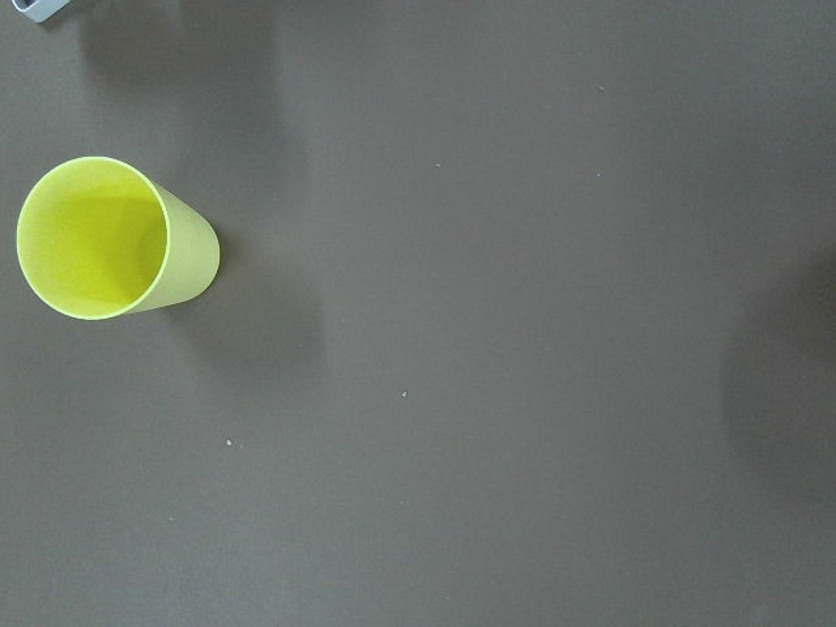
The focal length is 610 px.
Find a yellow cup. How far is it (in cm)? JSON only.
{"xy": [110, 239], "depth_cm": 33.6}
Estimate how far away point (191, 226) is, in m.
0.312
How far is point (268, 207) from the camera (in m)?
0.356
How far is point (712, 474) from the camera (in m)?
0.336
